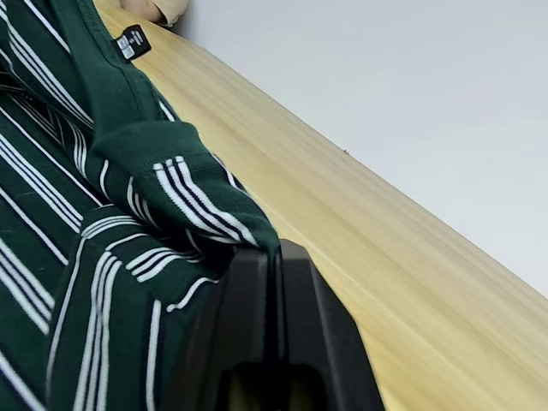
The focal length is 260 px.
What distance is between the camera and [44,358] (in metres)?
0.09

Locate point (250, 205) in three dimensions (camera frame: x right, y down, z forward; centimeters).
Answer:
(-1.0, -0.6, 10.6)

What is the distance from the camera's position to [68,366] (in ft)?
0.30

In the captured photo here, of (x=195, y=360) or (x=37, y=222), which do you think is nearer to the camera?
(x=195, y=360)

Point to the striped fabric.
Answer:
[206, 215]

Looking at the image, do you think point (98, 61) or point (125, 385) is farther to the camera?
point (98, 61)

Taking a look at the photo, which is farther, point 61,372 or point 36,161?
point 36,161

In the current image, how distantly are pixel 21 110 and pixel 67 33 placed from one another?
7.0cm

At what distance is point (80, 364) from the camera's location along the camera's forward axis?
92 millimetres

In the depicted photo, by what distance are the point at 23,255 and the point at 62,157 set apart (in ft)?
0.25

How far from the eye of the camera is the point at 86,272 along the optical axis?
0.378 feet

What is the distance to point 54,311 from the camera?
0.343 ft

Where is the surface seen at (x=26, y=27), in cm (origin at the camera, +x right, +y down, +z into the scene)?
(-14.1, -11.0, 14.2)

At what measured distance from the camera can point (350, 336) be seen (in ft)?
0.20

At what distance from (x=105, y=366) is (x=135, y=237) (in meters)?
0.06

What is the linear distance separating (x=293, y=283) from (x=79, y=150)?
16.6cm

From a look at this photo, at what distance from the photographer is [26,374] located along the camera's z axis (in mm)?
86

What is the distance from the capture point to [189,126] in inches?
5.58
